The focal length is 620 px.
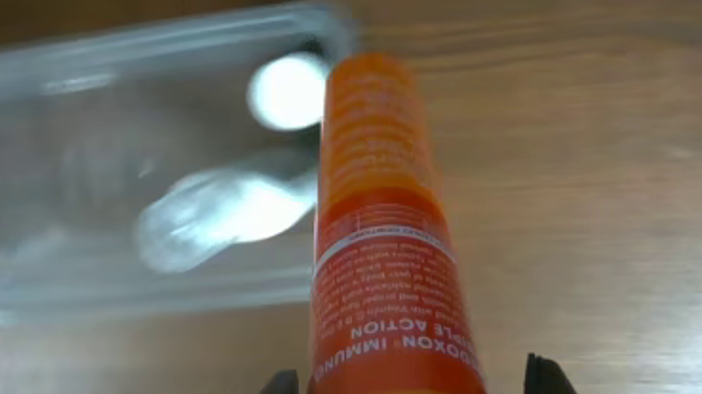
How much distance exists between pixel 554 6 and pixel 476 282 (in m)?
0.166

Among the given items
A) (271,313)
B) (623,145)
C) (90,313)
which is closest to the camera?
(623,145)

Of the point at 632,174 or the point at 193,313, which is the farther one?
the point at 193,313

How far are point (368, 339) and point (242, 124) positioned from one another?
0.311 metres

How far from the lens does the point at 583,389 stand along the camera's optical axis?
14.63 inches

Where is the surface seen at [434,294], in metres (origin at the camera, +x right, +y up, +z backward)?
(0.013, -0.015, -0.097)

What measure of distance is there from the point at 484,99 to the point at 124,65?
0.225 meters

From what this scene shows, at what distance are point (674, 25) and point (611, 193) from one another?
0.098 metres

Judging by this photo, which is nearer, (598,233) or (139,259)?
(598,233)

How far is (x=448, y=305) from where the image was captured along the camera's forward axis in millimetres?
96

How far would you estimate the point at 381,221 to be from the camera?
0.111 m

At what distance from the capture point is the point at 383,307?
0.305 feet

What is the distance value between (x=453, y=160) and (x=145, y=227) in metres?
0.204

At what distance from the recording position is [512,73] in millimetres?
348

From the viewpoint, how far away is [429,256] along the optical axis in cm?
10.5

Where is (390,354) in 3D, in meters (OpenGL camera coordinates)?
(0.006, -0.022, -0.085)

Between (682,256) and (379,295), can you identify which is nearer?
(379,295)

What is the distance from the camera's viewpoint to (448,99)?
35.7 cm

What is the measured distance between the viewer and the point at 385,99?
150mm

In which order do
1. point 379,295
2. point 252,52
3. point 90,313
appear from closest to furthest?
point 379,295, point 252,52, point 90,313

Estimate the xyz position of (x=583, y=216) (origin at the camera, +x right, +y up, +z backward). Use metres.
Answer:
(0.135, -0.011, -0.354)

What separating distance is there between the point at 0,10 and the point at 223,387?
28.7 cm

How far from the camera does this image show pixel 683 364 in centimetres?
35.7
